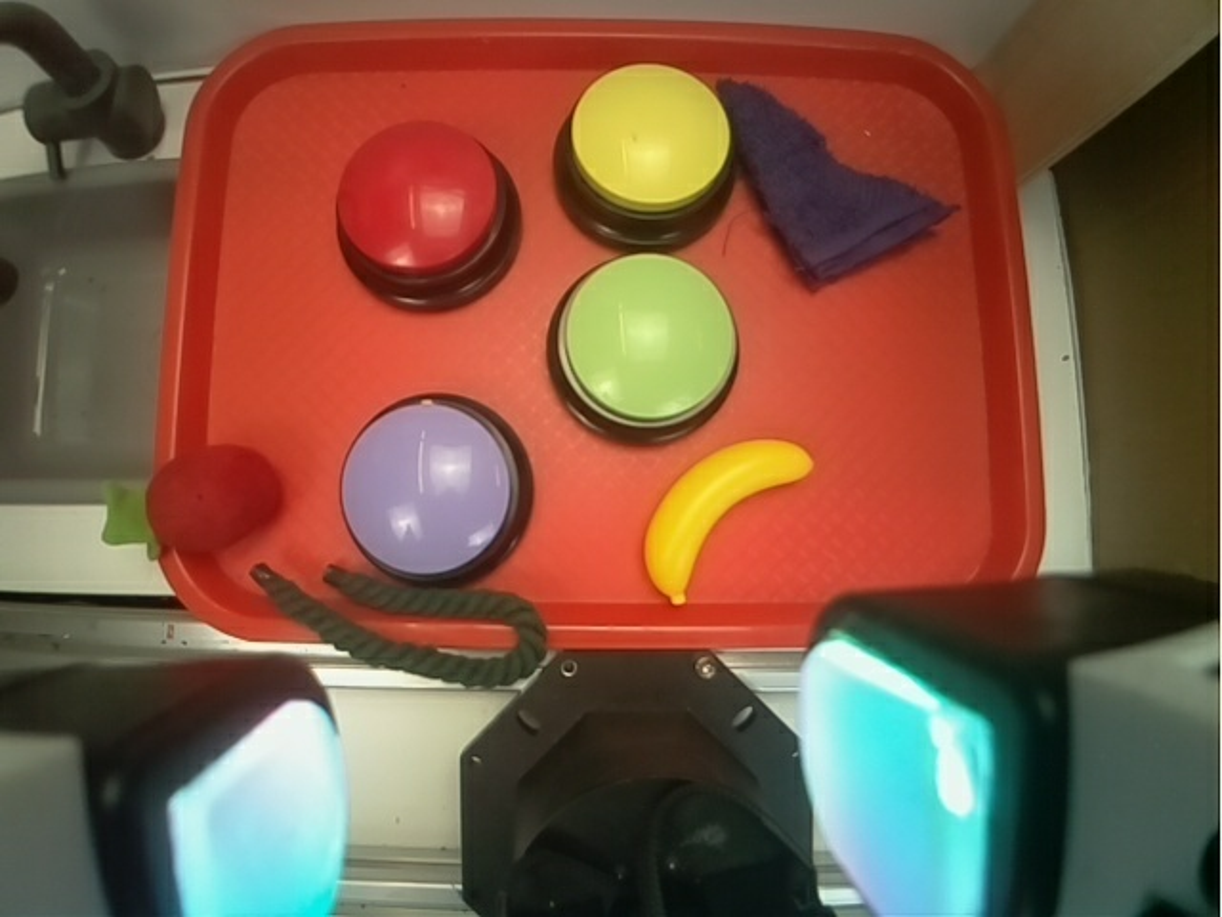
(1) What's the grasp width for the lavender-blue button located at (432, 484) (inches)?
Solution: I'd say 2.9 in.
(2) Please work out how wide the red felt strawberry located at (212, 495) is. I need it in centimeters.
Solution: Maybe 4.2 cm.
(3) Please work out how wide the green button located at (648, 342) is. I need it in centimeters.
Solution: Best guess: 7.9 cm.
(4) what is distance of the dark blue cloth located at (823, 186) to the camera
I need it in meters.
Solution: Looks like 0.291 m.
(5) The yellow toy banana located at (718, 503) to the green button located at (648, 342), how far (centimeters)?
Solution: 7.5 cm
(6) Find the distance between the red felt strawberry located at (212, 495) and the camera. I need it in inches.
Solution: Somewhere near 10.2 in.
